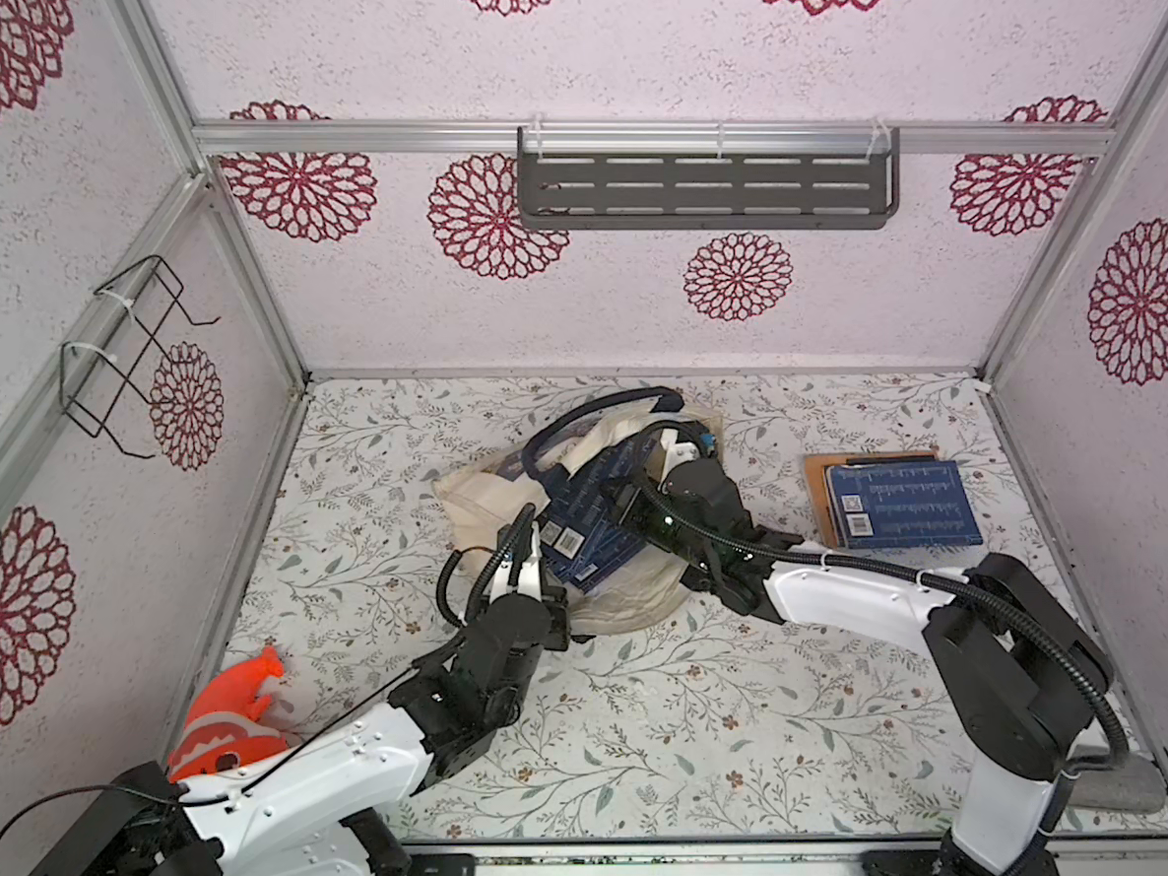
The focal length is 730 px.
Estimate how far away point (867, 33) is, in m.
0.87
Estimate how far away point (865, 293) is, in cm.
117.1
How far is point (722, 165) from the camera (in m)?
0.96
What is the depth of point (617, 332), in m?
1.23
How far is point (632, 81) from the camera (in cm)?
91.1
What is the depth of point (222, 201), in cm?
99.5
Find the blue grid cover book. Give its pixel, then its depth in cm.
(874, 505), 102.8 cm
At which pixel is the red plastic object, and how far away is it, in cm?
(223, 730), 78.2 cm
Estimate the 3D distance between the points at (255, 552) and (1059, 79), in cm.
122.7
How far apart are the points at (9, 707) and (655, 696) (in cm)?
65.1
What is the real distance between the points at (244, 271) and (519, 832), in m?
0.86
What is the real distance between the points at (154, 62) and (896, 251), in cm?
101.0
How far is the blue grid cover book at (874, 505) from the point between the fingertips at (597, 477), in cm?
41.4
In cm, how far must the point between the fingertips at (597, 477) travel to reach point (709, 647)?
26.6
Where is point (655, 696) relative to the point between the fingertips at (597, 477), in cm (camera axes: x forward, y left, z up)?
0.4, -7.0, -26.5
